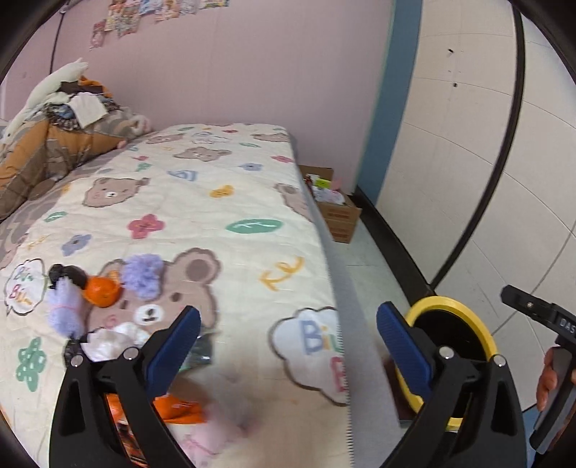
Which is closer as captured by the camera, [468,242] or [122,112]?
[468,242]

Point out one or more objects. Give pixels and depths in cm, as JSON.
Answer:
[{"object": "orange peel", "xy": [103, 290], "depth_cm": 22.9}, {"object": "orange wrapper", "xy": [180, 407], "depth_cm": 13.0}, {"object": "white crumpled tissue", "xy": [115, 338], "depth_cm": 16.6}, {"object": "bear-print bedcover", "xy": [223, 201], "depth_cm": 49.1}]

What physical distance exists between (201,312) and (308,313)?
14.0cm

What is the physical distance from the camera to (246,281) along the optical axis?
310mm

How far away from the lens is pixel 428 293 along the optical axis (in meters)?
0.91

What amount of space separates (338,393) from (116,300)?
0.32 meters

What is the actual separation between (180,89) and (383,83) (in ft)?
4.84

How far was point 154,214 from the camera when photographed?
42.8 cm

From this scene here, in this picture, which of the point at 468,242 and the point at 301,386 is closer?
the point at 301,386

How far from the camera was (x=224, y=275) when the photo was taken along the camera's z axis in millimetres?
311

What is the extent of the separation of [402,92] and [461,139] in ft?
2.00

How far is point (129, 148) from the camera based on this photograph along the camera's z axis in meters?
0.87

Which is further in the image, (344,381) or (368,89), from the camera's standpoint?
(368,89)

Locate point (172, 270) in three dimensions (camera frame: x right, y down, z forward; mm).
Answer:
(-176, 39, 303)

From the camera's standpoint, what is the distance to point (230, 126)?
4.125 ft

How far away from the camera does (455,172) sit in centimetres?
73.5

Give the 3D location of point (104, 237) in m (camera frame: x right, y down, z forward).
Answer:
(-0.379, -0.016, 0.341)

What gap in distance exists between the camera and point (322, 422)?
0.555 ft
